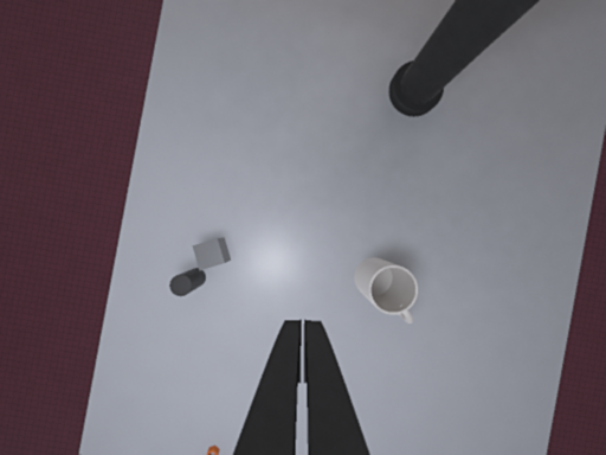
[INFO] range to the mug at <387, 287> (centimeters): 46.1
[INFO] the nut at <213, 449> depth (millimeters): 449
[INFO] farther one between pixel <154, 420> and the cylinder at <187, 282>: pixel <154, 420>
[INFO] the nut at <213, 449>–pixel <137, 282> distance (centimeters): 31.3
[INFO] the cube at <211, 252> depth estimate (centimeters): 41.7
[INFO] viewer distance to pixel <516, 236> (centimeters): 46.9
